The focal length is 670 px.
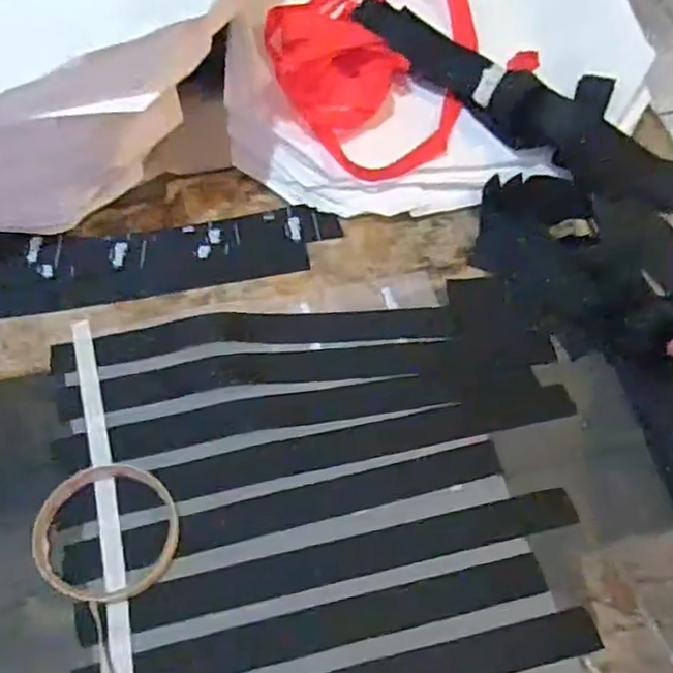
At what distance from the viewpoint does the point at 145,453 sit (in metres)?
0.43

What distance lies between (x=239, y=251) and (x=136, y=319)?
0.09 metres

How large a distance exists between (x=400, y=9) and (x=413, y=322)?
11.71 inches

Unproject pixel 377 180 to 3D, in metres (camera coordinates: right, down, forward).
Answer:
(0.032, -0.121, 0.537)

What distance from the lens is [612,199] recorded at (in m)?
0.53

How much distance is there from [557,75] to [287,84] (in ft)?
0.70

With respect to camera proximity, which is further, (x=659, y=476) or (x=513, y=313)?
(x=513, y=313)

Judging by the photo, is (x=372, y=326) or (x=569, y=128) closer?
(x=372, y=326)

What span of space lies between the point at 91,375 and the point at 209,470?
108mm

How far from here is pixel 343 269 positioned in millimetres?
516

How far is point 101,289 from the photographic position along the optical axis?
19.71 inches

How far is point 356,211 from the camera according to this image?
1.767 ft

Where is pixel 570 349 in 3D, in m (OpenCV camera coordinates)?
(0.168, 0.010, 0.488)

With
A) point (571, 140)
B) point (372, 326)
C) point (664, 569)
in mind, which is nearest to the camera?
point (664, 569)

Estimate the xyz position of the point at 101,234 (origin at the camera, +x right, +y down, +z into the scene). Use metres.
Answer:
(-0.177, -0.077, 0.515)

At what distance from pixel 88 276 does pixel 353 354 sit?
20.5 centimetres

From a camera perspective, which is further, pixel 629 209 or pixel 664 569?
pixel 629 209

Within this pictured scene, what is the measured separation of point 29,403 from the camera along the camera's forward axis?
44.4 centimetres

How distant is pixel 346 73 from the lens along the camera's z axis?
0.54 m

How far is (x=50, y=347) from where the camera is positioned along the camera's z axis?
471 mm

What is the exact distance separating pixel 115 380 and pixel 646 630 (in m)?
0.37

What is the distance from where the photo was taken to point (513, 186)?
1.787 feet

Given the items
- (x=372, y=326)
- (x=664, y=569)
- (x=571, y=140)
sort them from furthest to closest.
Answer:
(x=571, y=140) → (x=372, y=326) → (x=664, y=569)
